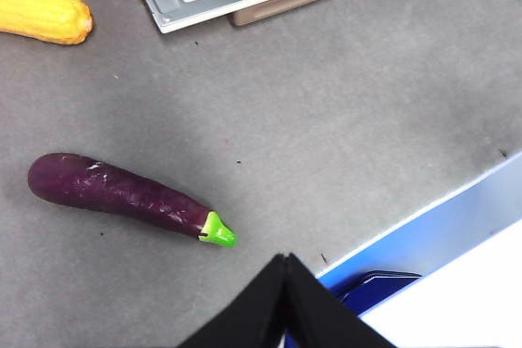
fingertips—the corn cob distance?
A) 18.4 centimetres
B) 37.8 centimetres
B
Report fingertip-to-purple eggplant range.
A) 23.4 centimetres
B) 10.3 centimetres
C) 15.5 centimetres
A
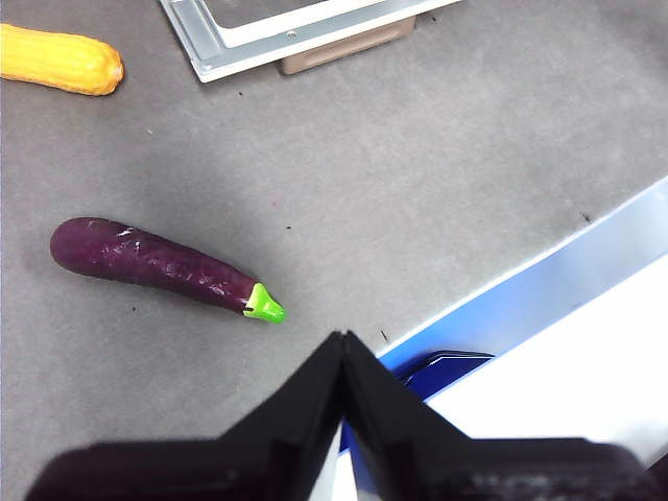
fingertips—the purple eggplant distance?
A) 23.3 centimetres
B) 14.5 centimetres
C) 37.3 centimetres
A
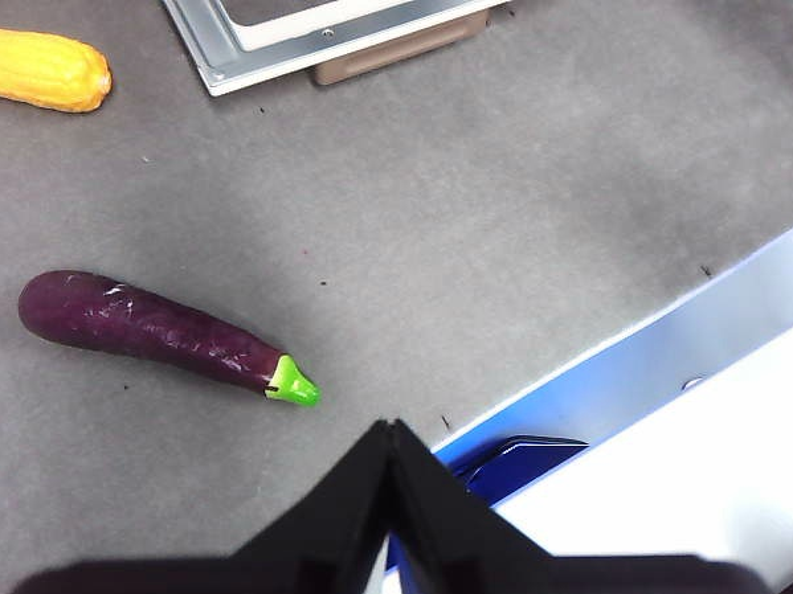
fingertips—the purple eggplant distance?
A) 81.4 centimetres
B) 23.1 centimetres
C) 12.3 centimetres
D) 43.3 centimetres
B
